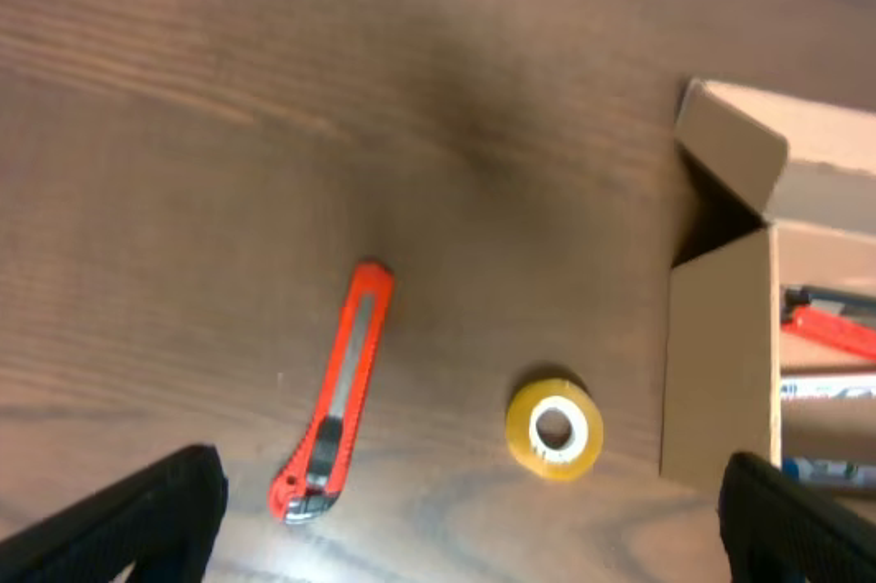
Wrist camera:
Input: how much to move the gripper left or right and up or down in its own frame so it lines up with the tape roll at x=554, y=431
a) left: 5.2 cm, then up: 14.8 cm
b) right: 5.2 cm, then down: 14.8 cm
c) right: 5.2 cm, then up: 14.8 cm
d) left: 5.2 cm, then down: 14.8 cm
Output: b
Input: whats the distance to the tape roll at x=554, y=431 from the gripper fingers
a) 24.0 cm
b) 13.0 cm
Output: a
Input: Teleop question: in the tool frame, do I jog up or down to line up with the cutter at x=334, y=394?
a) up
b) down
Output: b
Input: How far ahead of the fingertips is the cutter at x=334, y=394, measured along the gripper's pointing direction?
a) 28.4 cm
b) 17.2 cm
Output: b
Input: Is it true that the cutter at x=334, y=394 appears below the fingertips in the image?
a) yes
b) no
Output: b
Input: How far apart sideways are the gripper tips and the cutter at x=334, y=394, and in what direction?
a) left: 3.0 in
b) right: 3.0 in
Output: a
